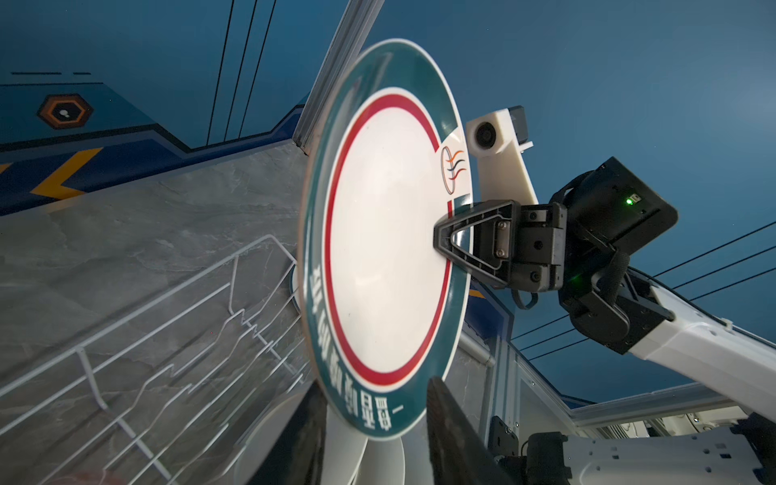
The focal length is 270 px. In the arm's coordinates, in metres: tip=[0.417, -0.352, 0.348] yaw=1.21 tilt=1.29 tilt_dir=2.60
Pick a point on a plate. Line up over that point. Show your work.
Plate: at (389, 172)
Spot straight below the gripper: (358, 404)
Offset right in the picture ≈ -0.008 m, after correcting for the viewing angle (in raw pixels, the point is right of the landing spot)
Offset up in the picture ≈ 0.091 m
Picture right, in the arm's axes = (cos(yaw), sin(yaw)) = (cos(1.21), sin(1.21)) = (0.353, 0.936)
Picture up, in the arm's axes = (-sin(yaw), cos(yaw)) = (-0.936, 0.353)
Move = offset right × picture right + offset up × picture up = -0.008 × (0.353, 0.936) + 0.091 × (-0.936, 0.353) = (-0.088, 0.025) m
Goal = tip + move = (0.417, -0.352) + (-0.088, 0.025) = (0.329, -0.327) m
Distance to move = √((-0.088)² + 0.025²) = 0.091 m
Already lined up (within 0.02 m)? 0.091 ≥ 0.02, so no
